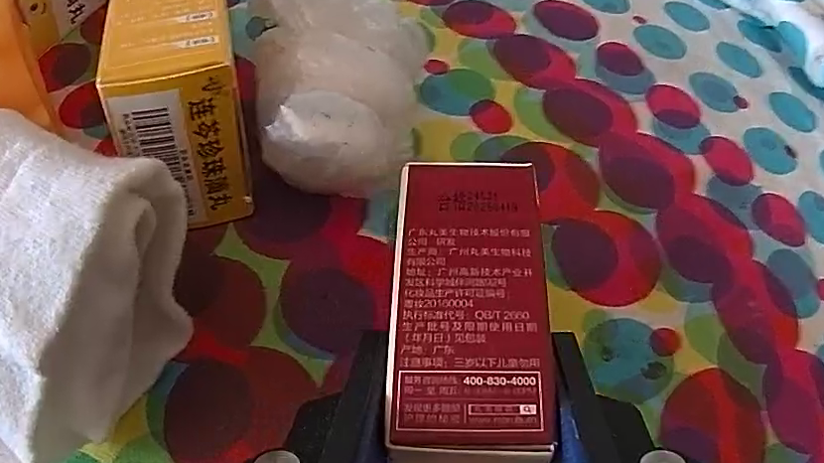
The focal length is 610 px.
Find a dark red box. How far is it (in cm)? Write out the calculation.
Location: (471, 374)
Endpoints: (391, 324), (548, 324)
Apparent size = 548 - 391 = 157 px
Real size ~ 2.7 cm
Distance from the camera = focal length * real size / apparent size = 610 * 2.7 / 157 = 10.5 cm
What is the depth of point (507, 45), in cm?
22.2
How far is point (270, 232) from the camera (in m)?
0.15
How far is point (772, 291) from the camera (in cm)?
16.5
